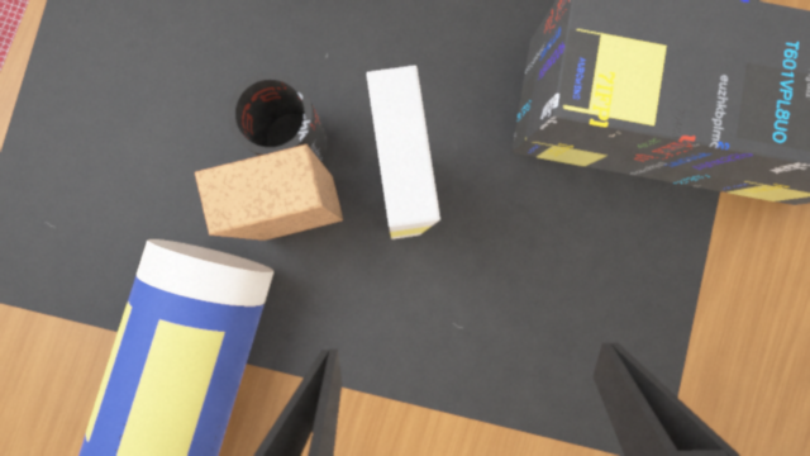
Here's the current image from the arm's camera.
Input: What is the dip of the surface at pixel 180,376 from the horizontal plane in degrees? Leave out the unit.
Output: 23
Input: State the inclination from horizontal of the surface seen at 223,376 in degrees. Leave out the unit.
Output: 62
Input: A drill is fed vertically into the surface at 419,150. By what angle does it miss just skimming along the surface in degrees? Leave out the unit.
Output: 89
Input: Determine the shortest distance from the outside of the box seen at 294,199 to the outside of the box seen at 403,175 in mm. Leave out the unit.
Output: 23
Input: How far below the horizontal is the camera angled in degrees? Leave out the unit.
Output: 87
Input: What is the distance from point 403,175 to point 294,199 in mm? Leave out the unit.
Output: 54
